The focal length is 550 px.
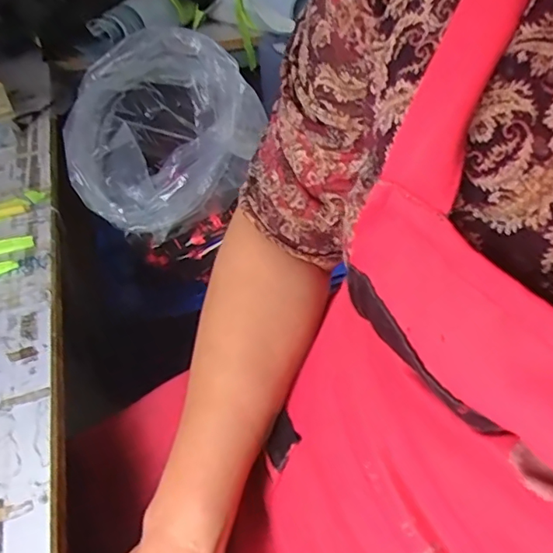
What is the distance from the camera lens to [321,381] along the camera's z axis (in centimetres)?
32.3

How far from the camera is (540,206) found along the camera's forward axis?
18.1cm

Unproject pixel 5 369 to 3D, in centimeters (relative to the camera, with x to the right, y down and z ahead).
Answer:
(-22.3, 7.6, 44.9)

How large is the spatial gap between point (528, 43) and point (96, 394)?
2.383 feet

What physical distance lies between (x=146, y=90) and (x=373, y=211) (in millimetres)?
625

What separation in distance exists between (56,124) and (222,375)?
651mm

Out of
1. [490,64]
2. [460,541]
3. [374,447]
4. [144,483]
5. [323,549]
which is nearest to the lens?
[490,64]

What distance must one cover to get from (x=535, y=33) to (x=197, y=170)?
50.2 cm

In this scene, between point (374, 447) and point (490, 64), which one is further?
point (374, 447)

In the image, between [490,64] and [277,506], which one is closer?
[490,64]

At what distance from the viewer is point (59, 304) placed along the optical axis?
516mm

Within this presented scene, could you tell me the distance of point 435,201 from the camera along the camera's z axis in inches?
7.45

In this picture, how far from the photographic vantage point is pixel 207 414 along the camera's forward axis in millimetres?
345

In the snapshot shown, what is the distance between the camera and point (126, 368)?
0.791 m

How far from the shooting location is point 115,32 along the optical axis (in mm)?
1080

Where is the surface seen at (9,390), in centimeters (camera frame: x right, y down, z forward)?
(-21.1, 9.0, 43.2)

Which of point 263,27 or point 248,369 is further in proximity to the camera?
point 263,27

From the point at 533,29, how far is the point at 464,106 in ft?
0.098

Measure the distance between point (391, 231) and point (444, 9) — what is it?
79mm

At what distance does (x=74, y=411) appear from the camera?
757 mm

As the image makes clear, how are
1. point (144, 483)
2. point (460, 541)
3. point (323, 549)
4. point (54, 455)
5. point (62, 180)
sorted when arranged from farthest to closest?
point (62, 180)
point (144, 483)
point (54, 455)
point (323, 549)
point (460, 541)

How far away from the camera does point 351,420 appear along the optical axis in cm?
28.1

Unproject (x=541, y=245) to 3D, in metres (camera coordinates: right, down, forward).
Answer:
(0.088, -0.010, 0.182)
